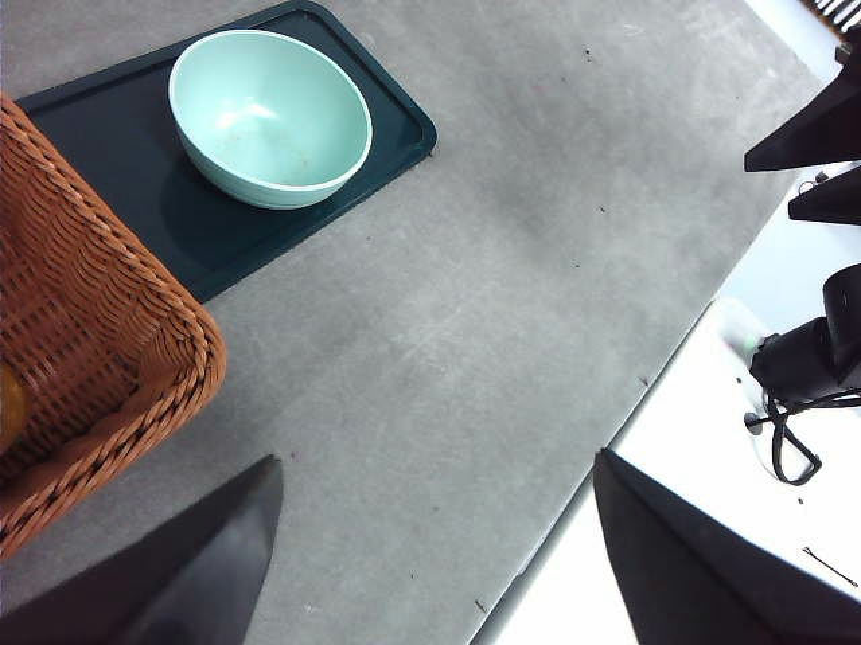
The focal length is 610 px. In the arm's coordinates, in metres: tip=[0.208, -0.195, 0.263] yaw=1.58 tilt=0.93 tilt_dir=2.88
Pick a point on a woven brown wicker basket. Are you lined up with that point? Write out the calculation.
Woven brown wicker basket: pixel (94, 350)
Going straight down, the gripper lands at: (287, 596)
Offset right in the picture ≈ -0.117 m
Offset up in the picture ≈ 0.114 m
Picture right, in the arm's axes = (cos(yaw), sin(yaw)) = (cos(1.58), sin(1.58)) = (-0.009, 1.000)
Picture up, in the arm's axes = (-sin(yaw), cos(yaw)) = (-1.000, -0.009)
Move = offset right * picture right + offset up * picture up = -0.117 * (-0.009, 1.000) + 0.114 * (-1.000, -0.009) = (-0.113, -0.118) m
Goal = tip + move = (0.208, -0.195) + (-0.113, -0.118) = (0.095, -0.313) m
Length of the move = sqrt((-0.113)^2 + (-0.118)^2) = 0.163 m
Lined up (within 0.02 m)? 0.163 >= 0.02, so no
